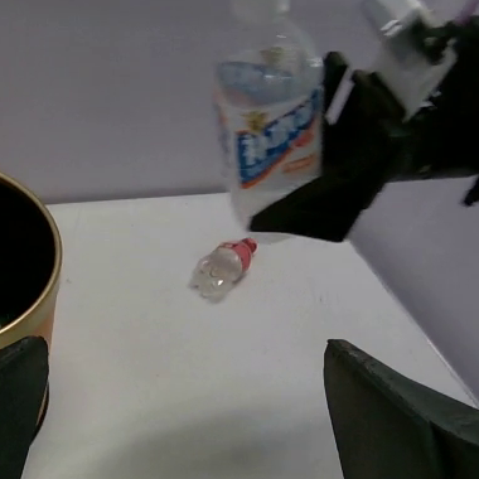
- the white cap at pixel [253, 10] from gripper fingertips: 23.3 cm.
